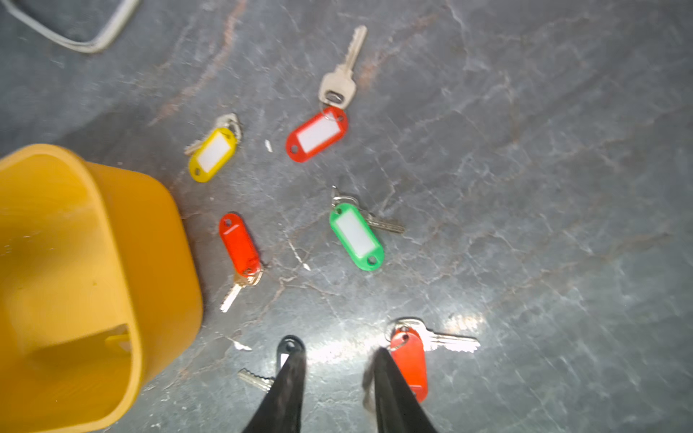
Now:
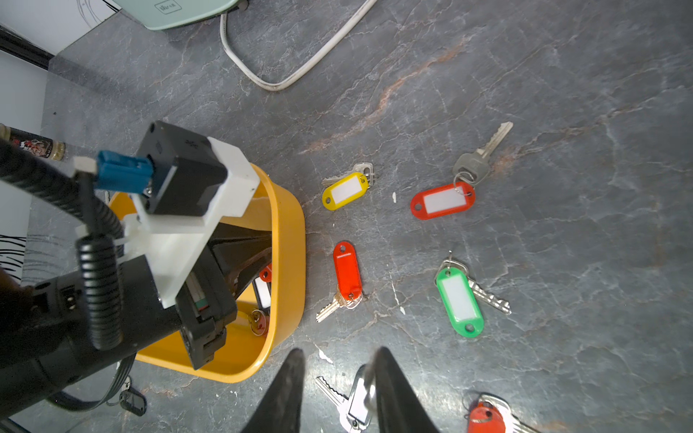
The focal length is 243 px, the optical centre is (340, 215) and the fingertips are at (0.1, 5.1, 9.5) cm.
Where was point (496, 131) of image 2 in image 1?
[352, 40]
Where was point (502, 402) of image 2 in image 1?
[415, 321]
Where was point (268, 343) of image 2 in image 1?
[136, 366]
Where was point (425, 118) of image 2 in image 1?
[278, 44]
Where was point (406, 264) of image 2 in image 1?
[299, 216]
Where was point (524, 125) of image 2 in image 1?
[378, 26]
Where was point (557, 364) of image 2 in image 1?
[454, 265]
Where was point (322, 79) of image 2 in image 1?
[150, 23]
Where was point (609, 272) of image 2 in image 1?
[479, 160]
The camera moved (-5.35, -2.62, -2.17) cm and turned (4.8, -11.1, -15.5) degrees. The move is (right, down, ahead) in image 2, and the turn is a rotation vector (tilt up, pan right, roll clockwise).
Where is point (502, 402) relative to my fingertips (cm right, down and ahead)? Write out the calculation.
In image 1: (415, 321)
Lens distortion: small
Corrected for the turn = (415, 321) rotated by (-4.8, 11.1, 15.5) degrees = (436, 380)
Disparity in x = 436 - 502 = -66 px
Pixels from centre = 436 - 340 = 96 px
Depth = (focal length * move right - pixels from centre * move ahead) / disparity = (243 * (-5.35) - 96 * (-2.17)) / (-66) = (-1300.05 - (-208.32)) / (-66) = -1091.73 / (-66) = 16.5 cm
Right of the camera ~ 11.1 cm
Down from the camera ~ 11.9 cm
Offset = (right, down, depth) - fingertips = (11.1, 11.9, 16.5) - (0.1, 5.1, 9.5) = (11.0, 6.8, 7.0) cm
Would the fingertips close on that exact spot? no
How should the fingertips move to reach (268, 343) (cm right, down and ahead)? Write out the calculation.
In image 1: (136, 366)
Lens distortion: small
Corrected for the turn = (136, 366) rotated by (-4.8, 11.1, 15.5) degrees = (169, 322)
Disparity in x = 169 - 268 = -99 px
Pixels from centre = 169 - 340 = -171 px
Depth = (focal length * move right - pixels from centre * move ahead) / disparity = (243 * (-5.35) - (-171) * (-2.17)) / (-99) = (-1300.05 - 371.07) / (-99) = -1671.12 / (-99) = 16.9 cm
Right of the camera ~ -5.0 cm
Down from the camera ~ 8.3 cm
Offset = (right, down, depth) - fingertips = (-5.0, 8.3, 16.9) - (0.1, 5.1, 9.5) = (-5.1, 3.2, 7.4) cm
Would the fingertips close on that exact spot? no
